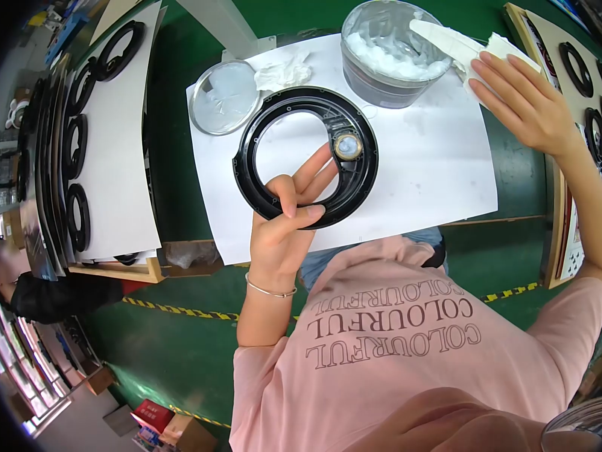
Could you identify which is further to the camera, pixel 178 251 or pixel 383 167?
pixel 178 251

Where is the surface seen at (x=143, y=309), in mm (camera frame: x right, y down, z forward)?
(-1272, 657, 1453)

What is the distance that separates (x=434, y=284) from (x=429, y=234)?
24.6 cm

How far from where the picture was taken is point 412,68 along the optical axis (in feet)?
0.61

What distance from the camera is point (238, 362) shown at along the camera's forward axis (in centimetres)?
30.1

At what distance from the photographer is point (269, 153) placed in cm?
32.8

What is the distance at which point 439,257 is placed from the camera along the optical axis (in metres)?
0.38

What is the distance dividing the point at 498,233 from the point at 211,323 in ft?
6.07

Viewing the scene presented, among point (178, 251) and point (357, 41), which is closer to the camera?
point (357, 41)

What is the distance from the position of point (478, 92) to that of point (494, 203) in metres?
0.21

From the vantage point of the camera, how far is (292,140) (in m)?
0.32

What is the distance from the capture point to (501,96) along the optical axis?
0.12 meters

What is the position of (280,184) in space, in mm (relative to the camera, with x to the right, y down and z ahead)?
(-19, -38, 211)

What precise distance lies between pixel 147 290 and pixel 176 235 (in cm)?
139.2

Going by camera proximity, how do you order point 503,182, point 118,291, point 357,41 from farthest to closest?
1. point 118,291
2. point 503,182
3. point 357,41

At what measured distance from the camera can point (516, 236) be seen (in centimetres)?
93.0

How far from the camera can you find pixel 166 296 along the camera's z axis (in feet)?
4.42

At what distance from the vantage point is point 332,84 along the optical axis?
11.33 inches

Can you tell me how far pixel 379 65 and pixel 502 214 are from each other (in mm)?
310

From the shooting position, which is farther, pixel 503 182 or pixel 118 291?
pixel 118 291

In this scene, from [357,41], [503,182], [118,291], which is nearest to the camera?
[357,41]

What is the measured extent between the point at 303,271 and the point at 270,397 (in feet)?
1.13

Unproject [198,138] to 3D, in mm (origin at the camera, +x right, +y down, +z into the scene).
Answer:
(-175, -146, 342)
